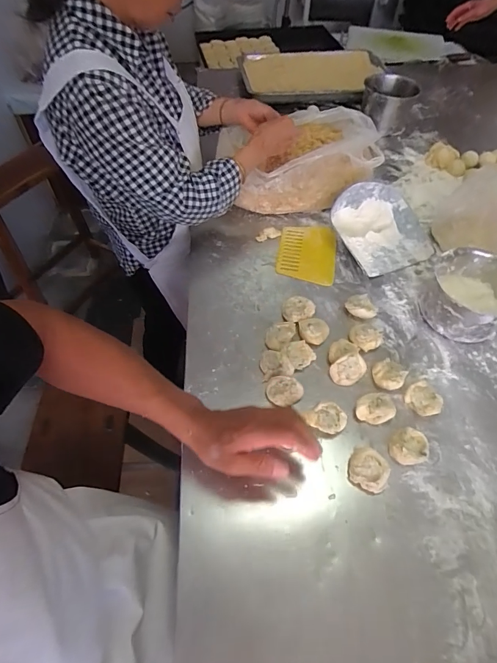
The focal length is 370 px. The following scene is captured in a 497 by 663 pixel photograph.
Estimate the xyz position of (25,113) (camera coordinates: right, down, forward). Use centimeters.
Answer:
(-109.4, -106.7, 183.5)

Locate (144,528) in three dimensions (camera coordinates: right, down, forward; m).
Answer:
(-0.146, 0.276, 0.524)

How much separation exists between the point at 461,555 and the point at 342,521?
0.149 meters

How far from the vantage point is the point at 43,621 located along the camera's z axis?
0.312 meters

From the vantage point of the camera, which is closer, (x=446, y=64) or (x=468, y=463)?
(x=468, y=463)

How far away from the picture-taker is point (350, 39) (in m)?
1.754

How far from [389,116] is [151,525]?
1.136m

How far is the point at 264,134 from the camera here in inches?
31.54

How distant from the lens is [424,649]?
419 millimetres

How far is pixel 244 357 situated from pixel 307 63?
1.205 m

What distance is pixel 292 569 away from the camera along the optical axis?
479mm

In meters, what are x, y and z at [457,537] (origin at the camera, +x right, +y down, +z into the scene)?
(0.270, 0.267, 0.485)

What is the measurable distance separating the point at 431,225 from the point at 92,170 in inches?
28.87

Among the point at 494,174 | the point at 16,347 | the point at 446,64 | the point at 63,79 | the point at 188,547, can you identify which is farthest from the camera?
the point at 446,64

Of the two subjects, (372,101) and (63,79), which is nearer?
(63,79)

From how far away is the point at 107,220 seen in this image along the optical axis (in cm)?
82.4

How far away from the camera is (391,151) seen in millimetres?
1032

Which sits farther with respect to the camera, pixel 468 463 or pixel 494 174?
pixel 494 174

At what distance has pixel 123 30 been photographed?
24.03 inches

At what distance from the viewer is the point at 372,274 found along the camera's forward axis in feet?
2.474

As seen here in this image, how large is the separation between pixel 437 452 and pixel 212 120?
2.804ft

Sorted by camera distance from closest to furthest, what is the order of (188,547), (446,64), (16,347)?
(16,347), (188,547), (446,64)

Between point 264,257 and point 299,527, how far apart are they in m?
0.505
